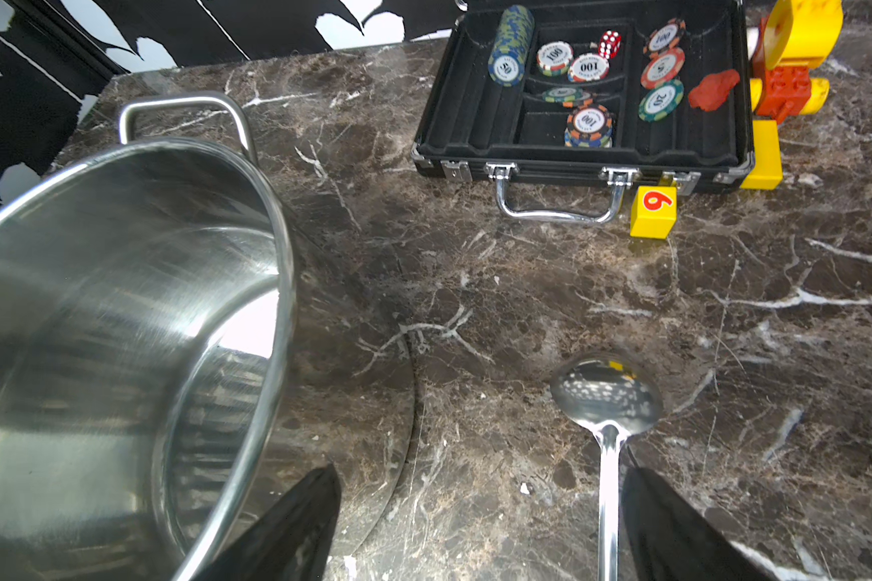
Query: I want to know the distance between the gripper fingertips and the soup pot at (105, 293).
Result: 30.2 centimetres
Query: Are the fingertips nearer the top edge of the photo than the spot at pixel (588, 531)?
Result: Yes
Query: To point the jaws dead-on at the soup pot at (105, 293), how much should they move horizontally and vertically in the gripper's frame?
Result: 26.3 centimetres to the left and 2.0 centimetres down
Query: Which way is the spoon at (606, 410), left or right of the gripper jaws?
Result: Right
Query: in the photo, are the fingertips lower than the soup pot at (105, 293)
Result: Yes
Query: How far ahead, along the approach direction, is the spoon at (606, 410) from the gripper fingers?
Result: 9.7 centimetres
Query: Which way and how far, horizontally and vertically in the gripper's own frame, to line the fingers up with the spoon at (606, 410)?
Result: 8.1 centimetres to the right and 7.2 centimetres down
